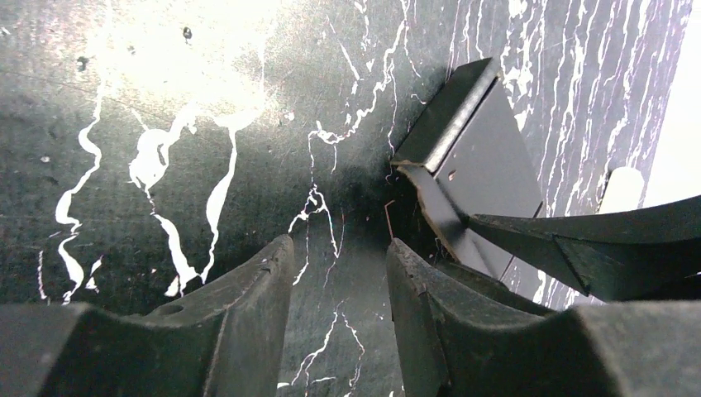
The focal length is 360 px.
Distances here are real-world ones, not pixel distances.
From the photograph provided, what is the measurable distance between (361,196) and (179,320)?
0.434ft

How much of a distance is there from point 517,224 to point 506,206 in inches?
2.50

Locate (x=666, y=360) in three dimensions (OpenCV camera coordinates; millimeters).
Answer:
(28, 13, 30)

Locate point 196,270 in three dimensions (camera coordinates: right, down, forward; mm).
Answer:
(-58, 27, 140)

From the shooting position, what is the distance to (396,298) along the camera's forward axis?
126mm

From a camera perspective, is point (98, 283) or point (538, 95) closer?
point (98, 283)

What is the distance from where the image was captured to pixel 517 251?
19.2 centimetres

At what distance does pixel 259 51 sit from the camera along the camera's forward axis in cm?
14.0

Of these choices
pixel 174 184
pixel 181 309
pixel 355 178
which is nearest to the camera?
pixel 181 309

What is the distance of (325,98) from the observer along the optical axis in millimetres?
163

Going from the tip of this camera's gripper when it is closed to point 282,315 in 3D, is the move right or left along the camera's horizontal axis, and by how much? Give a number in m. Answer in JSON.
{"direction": "left", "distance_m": 0.019}

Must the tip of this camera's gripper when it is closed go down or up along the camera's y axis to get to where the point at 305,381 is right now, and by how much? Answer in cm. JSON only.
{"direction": "down", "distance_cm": 7.7}

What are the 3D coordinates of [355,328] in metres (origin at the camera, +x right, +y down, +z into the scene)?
(0.006, 0.072, 0.204)

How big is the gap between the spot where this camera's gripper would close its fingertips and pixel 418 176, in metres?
0.060

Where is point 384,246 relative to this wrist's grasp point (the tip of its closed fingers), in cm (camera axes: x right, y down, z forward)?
(2.6, 0.8, 5.7)

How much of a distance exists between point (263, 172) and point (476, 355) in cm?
11.7

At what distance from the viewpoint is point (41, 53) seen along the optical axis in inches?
3.96

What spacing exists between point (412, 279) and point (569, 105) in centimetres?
32.6

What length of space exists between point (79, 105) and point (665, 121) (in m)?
0.791

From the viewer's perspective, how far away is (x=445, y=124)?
187mm

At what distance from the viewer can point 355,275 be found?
0.196 meters

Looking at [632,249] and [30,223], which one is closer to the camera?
[30,223]

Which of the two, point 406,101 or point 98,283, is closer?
point 98,283

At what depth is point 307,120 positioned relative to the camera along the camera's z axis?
0.160m

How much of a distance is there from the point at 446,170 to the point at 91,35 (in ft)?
0.513

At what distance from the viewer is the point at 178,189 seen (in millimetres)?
130

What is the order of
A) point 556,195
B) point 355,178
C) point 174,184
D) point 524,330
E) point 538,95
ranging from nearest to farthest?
1. point 524,330
2. point 174,184
3. point 355,178
4. point 538,95
5. point 556,195
